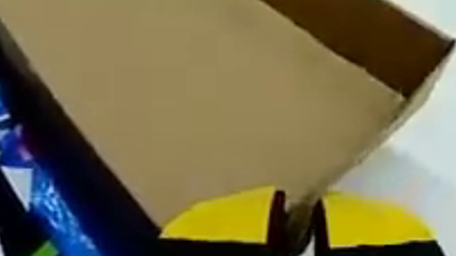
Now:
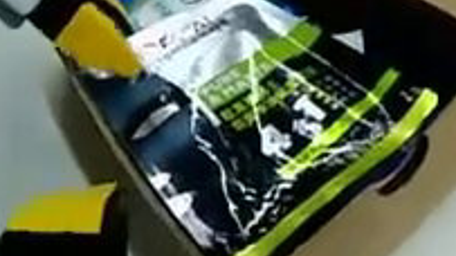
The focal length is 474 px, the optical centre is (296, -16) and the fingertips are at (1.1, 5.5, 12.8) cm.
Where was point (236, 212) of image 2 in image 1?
out of view
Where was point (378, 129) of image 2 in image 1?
out of view
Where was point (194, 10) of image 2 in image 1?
out of view
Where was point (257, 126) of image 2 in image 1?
out of view
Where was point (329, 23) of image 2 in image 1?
[23, 135]
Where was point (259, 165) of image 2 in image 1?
out of view
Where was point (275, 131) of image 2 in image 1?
out of view
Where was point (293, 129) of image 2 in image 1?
out of view
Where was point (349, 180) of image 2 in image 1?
out of view
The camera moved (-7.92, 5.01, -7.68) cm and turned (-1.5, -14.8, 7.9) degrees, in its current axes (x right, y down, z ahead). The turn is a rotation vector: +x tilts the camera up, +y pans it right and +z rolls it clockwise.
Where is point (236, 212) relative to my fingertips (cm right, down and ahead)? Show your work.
Same point in image 1: out of view, so can't triangulate
Depth: about 16.9 cm
Right of the camera: about -2.3 cm
Down from the camera: about 8.9 cm
Offset = (right, down, depth) - fingertips = (-2.3, 8.9, 16.9) - (1.1, 5.5, 12.8) = (-3.4, 3.4, 4.1) cm
Between the fingers? no
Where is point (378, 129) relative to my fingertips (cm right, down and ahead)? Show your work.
Same point in image 1: out of view, so can't triangulate
Depth: about 19.6 cm
Right of the camera: about 3.5 cm
Down from the camera: about 6.3 cm
Offset = (right, down, depth) - fingertips = (3.5, 6.3, 19.6) - (1.1, 5.5, 12.8) = (2.4, 0.8, 6.8) cm
Between the fingers? no
